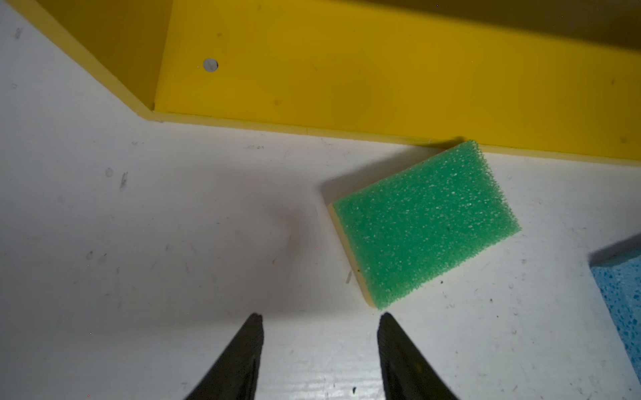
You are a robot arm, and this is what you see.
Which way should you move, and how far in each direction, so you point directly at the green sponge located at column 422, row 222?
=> right by 7 centimetres and up by 1 centimetre
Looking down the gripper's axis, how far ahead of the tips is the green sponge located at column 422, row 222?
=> 6 centimetres
